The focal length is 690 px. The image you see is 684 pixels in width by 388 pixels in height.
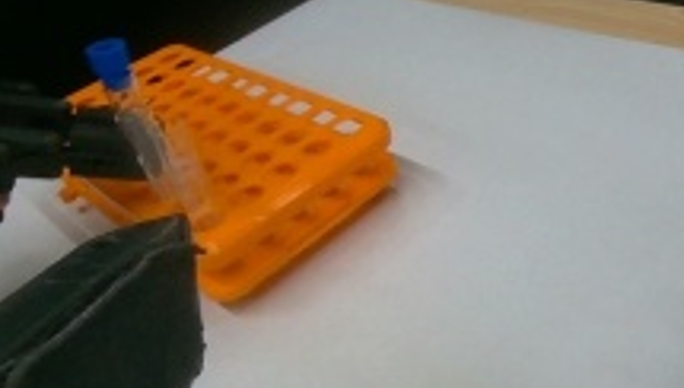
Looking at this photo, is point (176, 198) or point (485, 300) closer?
point (485, 300)

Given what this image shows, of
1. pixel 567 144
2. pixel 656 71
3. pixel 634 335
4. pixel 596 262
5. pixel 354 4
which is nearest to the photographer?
pixel 634 335

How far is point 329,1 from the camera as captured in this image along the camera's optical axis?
67.1cm

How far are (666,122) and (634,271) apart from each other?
123 mm

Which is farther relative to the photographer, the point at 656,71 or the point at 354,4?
the point at 354,4

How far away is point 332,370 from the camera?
31.0cm

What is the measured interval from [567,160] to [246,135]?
0.183 meters

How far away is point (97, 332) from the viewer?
0.073m

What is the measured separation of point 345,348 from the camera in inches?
12.51

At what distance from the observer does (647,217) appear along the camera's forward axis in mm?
322

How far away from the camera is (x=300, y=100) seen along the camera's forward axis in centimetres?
42.4

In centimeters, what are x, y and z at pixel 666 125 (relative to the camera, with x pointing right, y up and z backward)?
(18.6, 4.0, -37.4)

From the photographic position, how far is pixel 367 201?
0.401 meters

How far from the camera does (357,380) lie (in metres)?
0.301

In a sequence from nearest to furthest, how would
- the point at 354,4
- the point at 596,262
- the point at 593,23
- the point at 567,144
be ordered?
the point at 596,262
the point at 567,144
the point at 593,23
the point at 354,4

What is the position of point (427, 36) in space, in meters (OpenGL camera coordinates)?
(0.070, 0.126, -0.551)

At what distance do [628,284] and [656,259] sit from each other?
0.067 feet

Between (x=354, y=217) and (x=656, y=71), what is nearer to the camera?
(x=354, y=217)

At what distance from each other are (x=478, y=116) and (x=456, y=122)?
15mm

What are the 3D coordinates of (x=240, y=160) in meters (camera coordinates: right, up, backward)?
(-0.053, 0.018, -0.387)

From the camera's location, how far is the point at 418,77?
0.501 meters

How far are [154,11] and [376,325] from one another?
95.3cm

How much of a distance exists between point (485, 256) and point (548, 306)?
0.158 feet
